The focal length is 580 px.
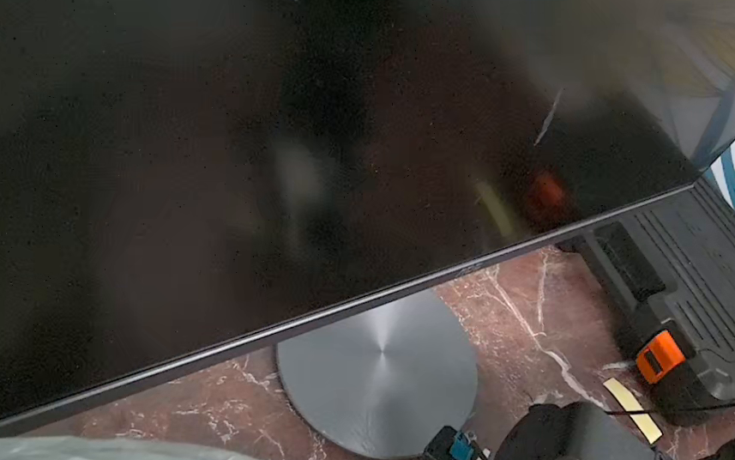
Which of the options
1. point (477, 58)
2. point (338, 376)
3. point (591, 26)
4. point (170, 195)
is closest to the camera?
point (170, 195)

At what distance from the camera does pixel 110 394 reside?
293 mm

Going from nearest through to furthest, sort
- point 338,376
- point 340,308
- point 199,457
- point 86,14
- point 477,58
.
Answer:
point 86,14 → point 199,457 → point 477,58 → point 340,308 → point 338,376

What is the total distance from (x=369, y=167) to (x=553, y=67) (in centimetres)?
9.9

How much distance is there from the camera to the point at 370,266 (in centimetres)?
33.3

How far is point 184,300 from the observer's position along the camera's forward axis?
26.5 centimetres

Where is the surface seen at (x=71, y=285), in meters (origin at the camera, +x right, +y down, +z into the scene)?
(-0.108, 0.020, 0.222)

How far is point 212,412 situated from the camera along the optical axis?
1.569 feet

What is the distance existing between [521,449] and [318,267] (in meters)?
0.143

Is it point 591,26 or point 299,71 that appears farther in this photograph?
point 591,26

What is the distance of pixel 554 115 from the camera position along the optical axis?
1.012 ft

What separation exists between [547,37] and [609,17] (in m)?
0.037

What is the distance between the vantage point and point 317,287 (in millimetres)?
319

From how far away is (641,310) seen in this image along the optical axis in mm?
618

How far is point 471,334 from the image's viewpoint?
60.6cm

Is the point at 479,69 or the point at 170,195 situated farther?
the point at 479,69

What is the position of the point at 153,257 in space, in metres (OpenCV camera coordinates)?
(-0.083, 0.011, 0.234)

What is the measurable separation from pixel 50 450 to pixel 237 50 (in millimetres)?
125

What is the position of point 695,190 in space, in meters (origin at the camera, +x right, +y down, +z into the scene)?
(0.461, -0.051, 0.778)

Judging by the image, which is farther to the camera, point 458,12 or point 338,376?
point 338,376

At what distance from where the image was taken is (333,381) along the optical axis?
51.1 cm

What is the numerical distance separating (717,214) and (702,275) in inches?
5.57

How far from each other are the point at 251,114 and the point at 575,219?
32.6 cm
